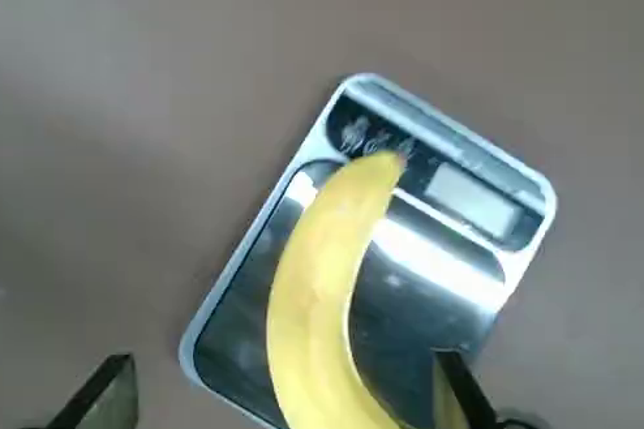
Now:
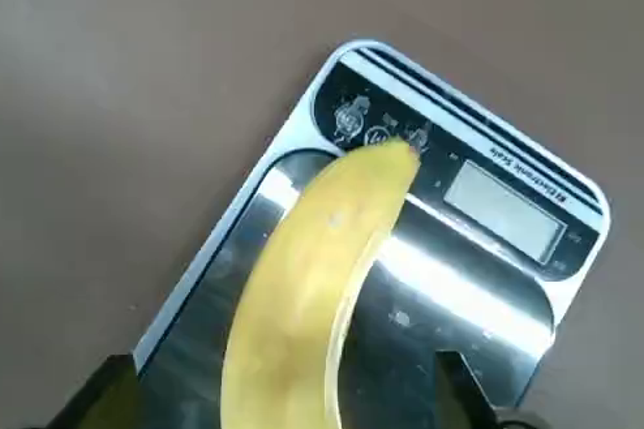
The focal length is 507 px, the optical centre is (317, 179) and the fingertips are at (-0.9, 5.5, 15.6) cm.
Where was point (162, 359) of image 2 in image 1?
[222, 311]
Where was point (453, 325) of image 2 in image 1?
[431, 287]
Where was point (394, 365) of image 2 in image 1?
[388, 316]
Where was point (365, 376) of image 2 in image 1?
[368, 321]
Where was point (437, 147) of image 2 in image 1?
[421, 153]
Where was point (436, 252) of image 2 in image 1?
[418, 233]
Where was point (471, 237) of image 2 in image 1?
[444, 222]
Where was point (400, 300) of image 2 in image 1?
[391, 267]
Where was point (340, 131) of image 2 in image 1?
[346, 144]
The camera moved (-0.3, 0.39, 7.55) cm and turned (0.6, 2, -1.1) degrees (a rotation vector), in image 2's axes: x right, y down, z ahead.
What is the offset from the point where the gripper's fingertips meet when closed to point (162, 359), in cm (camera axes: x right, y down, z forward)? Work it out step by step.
In image 1: (222, 311)
Lens distortion: small
With the camera's turn undone = (222, 311) rotated by (-0.6, -2, 1.1) degrees = (201, 316)
Shift in y = 316 - 359 = -43 px
Pixels from centre = 316 - 179 = 137 px
Depth = (focal length * move down - pixels from centre * move ahead) / shift = (507 * 0.39 - 137 * 7.55) / (-43) = (197.73 - 1034.35) / (-43) = -836.62 / (-43) = 19.5 cm
Right of the camera = (x - centre x) * depth / focal length = (162 - 317) * 19.5 / 507 = -6.0 cm
Down from the camera = (y - centre y) * depth / focal length = (359 - 179) * 19.5 / 507 = 6.9 cm
From the fingertips = (right, down, depth) - fingertips = (-6.0, 6.9, 19.5) - (-0.9, 5.5, 15.6) = (-5.1, 1.4, 3.9) cm
Between the fingers? no
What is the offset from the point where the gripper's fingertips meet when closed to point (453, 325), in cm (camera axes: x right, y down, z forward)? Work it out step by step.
In image 1: (431, 287)
Lens distortion: small
With the camera's turn undone = (431, 287) rotated by (-0.6, -2, 1.1) degrees = (411, 294)
Shift in x = 411 - 453 = -42 px
Pixels from centre = 411 - 317 = 94 px
Depth = (focal length * move right - pixels from centre * move ahead) / shift = (507 * (-0.3) - 94 * 7.55) / (-42) = (-152.1 - 709.7) / (-42) = -861.8 / (-42) = 20.5 cm
Right of the camera = (x - centre x) * depth / focal length = (453 - 317) * 20.5 / 507 = 5.5 cm
Down from the camera = (y - centre y) * depth / focal length = (325 - 179) * 20.5 / 507 = 5.9 cm
From the fingertips = (right, down, depth) - fingertips = (5.5, 5.9, 20.5) - (-0.9, 5.5, 15.6) = (6.4, 0.4, 4.9) cm
Between the fingers? no
